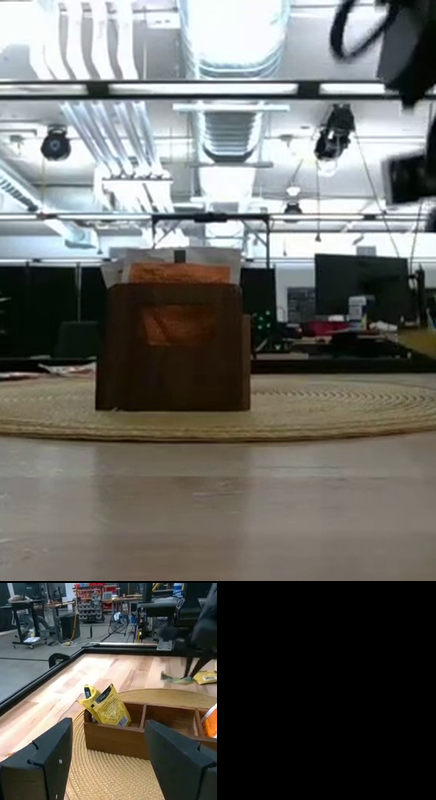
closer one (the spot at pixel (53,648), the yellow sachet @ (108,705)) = the yellow sachet @ (108,705)
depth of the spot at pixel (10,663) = 329.4 cm
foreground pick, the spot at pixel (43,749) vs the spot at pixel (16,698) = the spot at pixel (43,749)
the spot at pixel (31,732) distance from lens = 32.6 cm
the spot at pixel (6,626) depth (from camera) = 468.7 cm
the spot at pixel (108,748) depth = 28.3 cm
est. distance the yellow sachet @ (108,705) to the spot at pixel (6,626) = 535.2 cm
